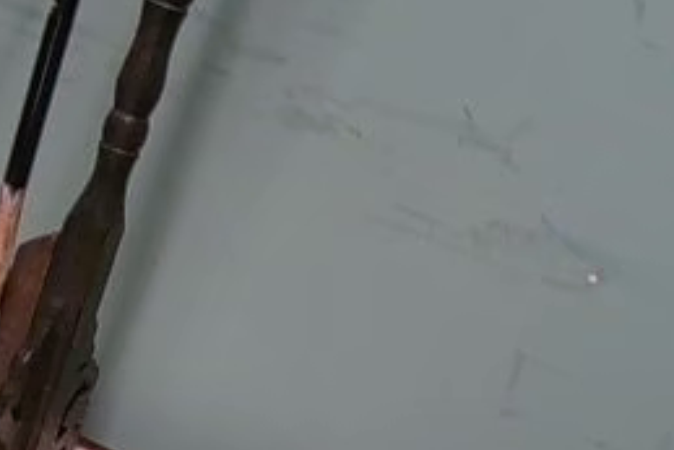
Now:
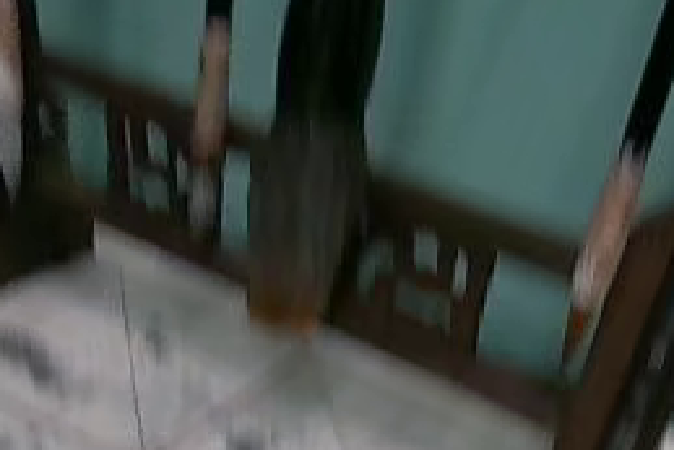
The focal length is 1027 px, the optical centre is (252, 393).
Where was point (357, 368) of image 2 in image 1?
out of view
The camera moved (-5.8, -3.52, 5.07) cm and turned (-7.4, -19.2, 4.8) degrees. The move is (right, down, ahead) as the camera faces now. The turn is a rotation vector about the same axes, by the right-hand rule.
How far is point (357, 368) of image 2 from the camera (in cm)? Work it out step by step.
Match in image 1: out of view, so can't triangulate
Estimated depth ≈ 32.6 cm
